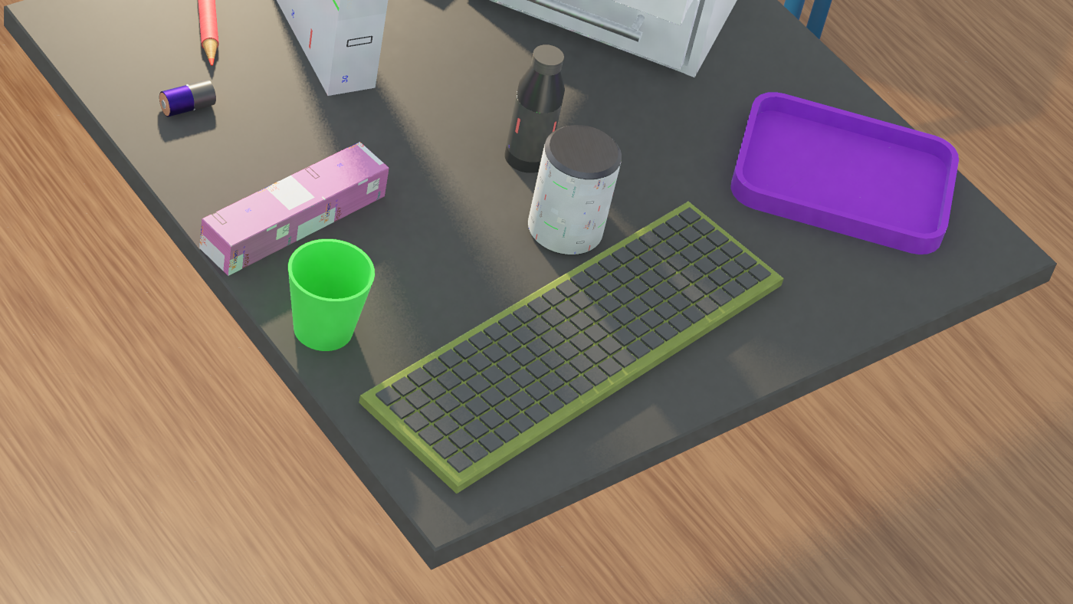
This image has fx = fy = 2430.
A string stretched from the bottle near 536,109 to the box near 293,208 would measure 26 centimetres.
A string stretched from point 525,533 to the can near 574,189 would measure 104 centimetres.
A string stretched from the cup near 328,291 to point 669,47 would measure 51 centimetres.
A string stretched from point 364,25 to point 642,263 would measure 37 centimetres.
